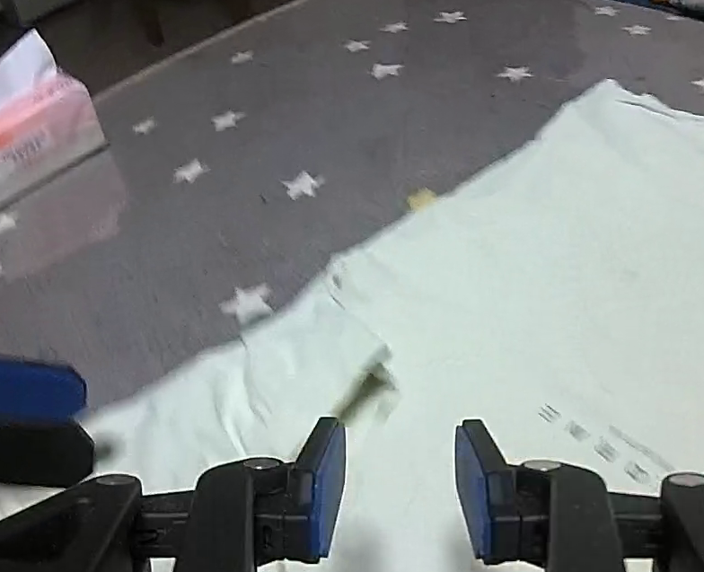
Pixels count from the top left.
- depth check: the surface at 277,163 beyond the surface at 553,301? Reply YES or NO.
- YES
- the surface at 43,104 further from lens than the surface at 301,23
Reply YES or NO.
- NO
- Estimate the distance between the camera and the surface at 147,525.
- 3.5 in
- What distance is the surface at 584,331 from the camera at?
- 10.2 in
- Estimate the distance between the camera and the surface at 64,208.
- 16.8 in
- Calculate the distance from the surface at 301,23 to the surface at 43,104.
- 10.8 in
- What's the straight distance from the surface at 277,163 over to the surface at 584,331?
- 8.9 in
